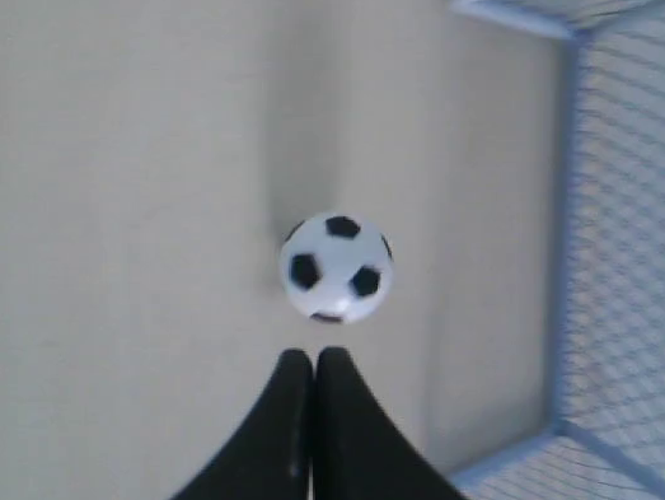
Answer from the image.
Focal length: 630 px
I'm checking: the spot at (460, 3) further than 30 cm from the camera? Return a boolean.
false
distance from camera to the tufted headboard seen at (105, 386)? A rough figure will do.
tufted headboard not visible
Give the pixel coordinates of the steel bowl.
no steel bowl in this image
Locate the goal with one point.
(633, 242)
